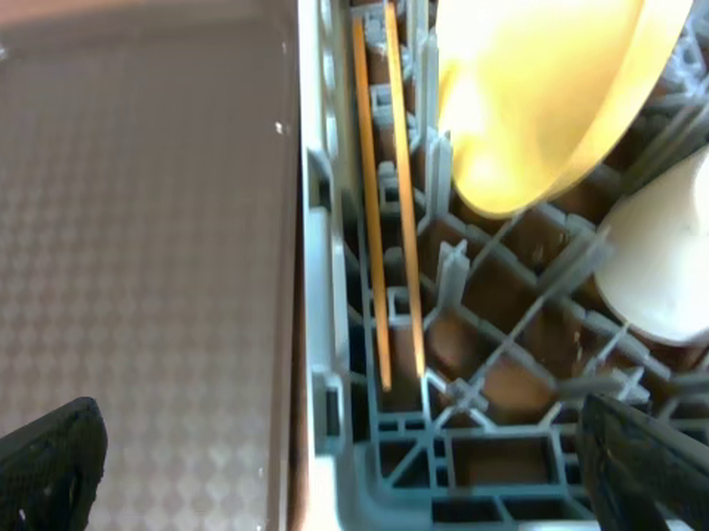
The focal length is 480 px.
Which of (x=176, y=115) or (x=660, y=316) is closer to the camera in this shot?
(x=660, y=316)

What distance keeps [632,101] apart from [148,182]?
29.1 cm

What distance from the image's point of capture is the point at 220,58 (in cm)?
34.8

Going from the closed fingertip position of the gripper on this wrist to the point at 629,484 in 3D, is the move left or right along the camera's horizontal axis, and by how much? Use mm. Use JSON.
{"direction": "right", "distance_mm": 51}

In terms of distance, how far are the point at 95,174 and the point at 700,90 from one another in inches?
15.15

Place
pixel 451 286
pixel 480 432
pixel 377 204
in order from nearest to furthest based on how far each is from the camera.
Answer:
pixel 451 286
pixel 480 432
pixel 377 204

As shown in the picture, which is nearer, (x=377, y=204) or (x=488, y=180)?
(x=488, y=180)

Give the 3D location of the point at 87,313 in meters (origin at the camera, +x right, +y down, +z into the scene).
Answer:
(-0.174, 0.031, 0.303)

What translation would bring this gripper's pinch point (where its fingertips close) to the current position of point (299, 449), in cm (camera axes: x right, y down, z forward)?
(-2.6, 6.7, 16.8)

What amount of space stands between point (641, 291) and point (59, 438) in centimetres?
22.3

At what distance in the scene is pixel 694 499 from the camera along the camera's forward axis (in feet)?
0.225

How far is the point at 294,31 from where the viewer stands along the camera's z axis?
1.133 feet

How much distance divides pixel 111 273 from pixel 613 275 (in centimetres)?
29.3

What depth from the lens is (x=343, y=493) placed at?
0.189m

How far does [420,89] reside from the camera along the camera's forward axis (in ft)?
0.827

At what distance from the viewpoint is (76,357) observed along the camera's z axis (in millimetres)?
295

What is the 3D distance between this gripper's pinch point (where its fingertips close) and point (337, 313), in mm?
114

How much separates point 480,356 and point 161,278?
0.201 metres

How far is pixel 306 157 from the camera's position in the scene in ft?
0.671

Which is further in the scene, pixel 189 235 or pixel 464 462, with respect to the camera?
pixel 189 235

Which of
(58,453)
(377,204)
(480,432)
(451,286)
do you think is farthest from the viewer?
(377,204)

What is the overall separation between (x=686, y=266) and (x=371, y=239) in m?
0.147

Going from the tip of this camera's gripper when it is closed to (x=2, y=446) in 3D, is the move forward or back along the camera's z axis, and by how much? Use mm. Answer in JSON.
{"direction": "back", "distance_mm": 26}

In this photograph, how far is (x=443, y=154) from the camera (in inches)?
8.37

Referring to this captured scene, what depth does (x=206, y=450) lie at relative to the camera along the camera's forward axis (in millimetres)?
267

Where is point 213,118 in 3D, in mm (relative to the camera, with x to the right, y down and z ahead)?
(-100, -104, 333)

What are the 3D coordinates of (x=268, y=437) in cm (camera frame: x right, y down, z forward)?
(-4.8, 9.6, 26.5)
